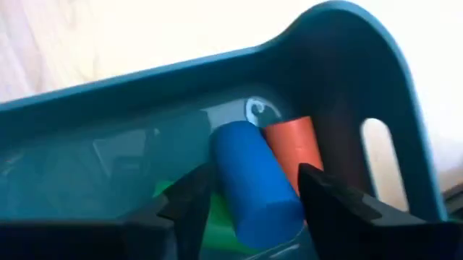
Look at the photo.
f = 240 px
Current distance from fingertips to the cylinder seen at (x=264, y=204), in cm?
2.2 centimeters

